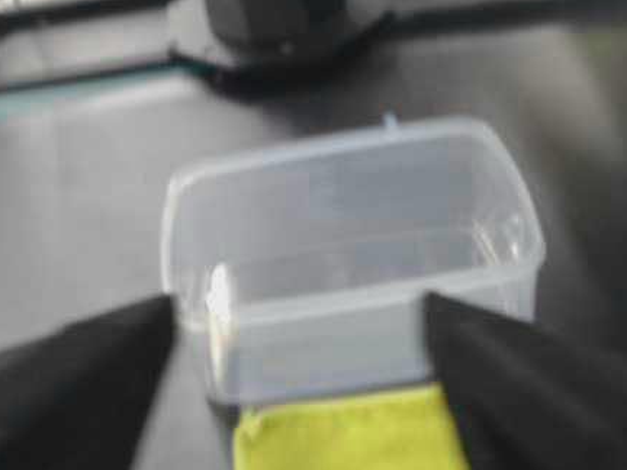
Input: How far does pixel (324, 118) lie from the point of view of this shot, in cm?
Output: 70 cm.
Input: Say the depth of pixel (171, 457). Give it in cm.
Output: 49 cm.
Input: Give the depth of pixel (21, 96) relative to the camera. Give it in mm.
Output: 774 mm.
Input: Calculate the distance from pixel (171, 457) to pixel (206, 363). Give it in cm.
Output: 5 cm.
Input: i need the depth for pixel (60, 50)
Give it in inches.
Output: 33 in.
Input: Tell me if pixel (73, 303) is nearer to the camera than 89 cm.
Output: Yep.
